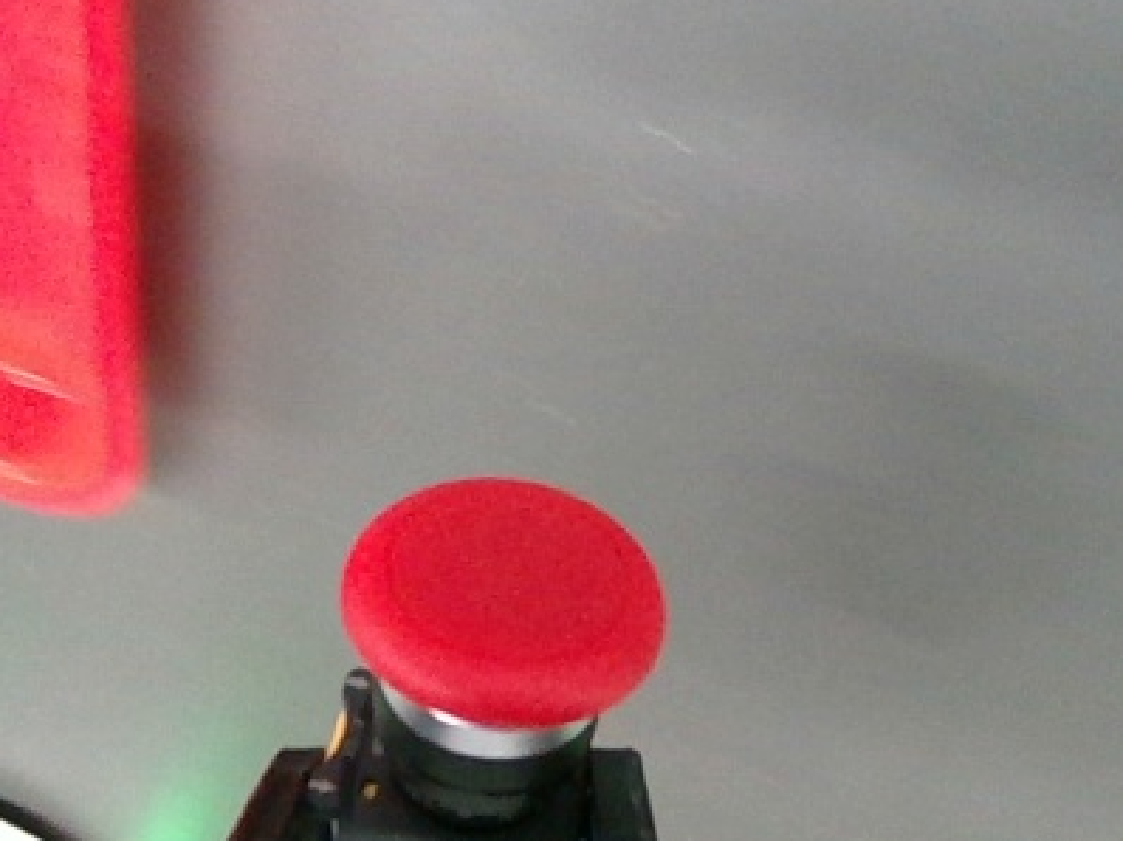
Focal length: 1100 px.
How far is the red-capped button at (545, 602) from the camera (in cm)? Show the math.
Physical size ~ 3.8 cm
Edges: (342, 602), (661, 602)
Size in the image = 661 - 342 = 319 px
Depth = focal length * physical size / size in the image = 1100 * 3.8 / 319 = 13.1 cm
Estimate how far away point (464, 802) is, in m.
0.135
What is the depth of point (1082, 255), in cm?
24.4
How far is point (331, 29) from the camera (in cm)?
25.1
